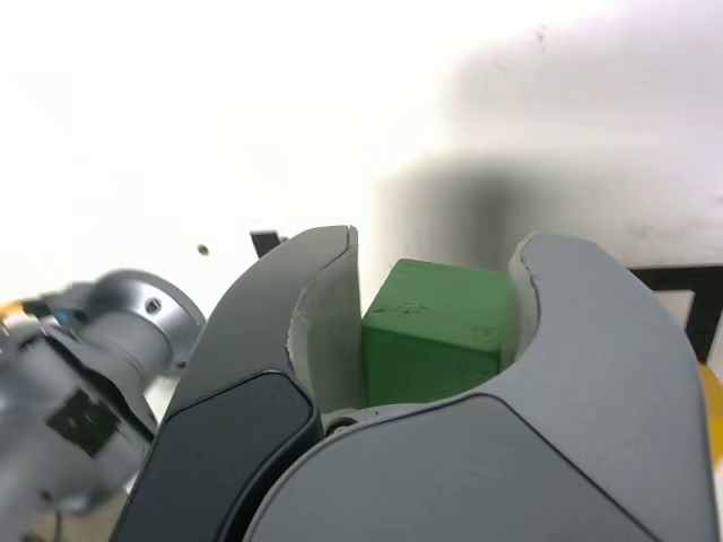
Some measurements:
The picture puts the spot at (493, 95) at a depth of 22.3 cm.
The picture puts the spot at (79, 290) at a depth of 34.4 cm.
The picture puts the spot at (251, 277) at a depth of 9.5 cm.
The picture puts the spot at (18, 281) at a depth of 36.8 cm.
